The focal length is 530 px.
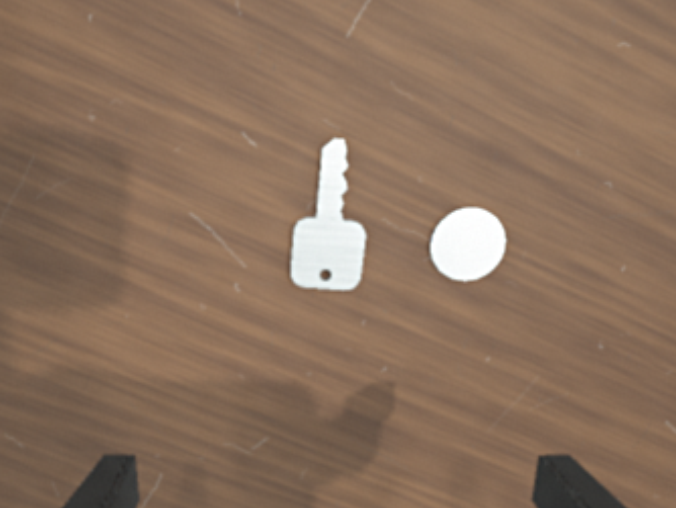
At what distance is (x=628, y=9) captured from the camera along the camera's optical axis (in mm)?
156

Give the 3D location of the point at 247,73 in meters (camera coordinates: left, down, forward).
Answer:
(0.026, -0.051, 0.152)

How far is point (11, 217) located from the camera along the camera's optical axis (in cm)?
15.5

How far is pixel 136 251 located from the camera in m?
0.161

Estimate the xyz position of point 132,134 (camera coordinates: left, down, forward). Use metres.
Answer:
(0.061, -0.035, 0.153)

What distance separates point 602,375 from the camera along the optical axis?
7.16 inches

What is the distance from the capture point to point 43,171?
0.503 ft

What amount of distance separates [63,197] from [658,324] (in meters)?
0.193

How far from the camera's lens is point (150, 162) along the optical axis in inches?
6.11

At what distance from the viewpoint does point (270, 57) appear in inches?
5.95

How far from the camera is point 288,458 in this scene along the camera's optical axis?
18.2cm

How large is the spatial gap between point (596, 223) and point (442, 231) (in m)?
0.047

